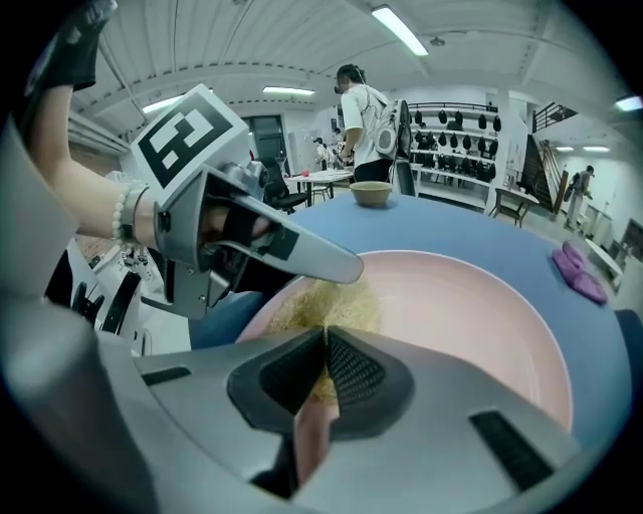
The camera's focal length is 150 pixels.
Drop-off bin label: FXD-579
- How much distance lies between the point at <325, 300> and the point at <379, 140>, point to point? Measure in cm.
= 105.6
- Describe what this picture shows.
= Close to the camera, gripper jaws and a second hand-held gripper reach toward a pale yellowish item in a large pink dish on a blue table, with people and shelves in the room behind.
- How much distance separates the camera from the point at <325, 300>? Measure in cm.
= 12.6
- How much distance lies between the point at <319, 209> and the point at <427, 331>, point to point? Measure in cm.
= 35.9
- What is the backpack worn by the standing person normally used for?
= A backpack is normally used for carrying things on a person's back.
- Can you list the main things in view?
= There is a large pink dish, a bowl, a blue table, purple footwear or gloves, two gripper devices, shelves, and some people in the background.
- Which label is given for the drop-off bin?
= FXD-579
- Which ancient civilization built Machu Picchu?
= Machu Picchu was built by the Inca.
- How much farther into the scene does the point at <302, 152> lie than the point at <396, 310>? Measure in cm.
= 387.3
